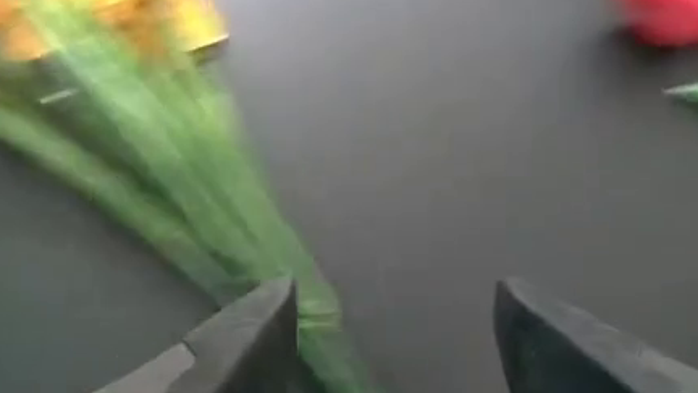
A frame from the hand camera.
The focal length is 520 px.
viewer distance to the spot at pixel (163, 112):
16.2 cm
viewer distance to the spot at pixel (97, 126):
15.7 cm
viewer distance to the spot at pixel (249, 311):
8.4 cm
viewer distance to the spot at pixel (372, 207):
17.7 cm
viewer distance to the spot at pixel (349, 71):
20.4 cm
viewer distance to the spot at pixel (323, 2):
22.1 cm
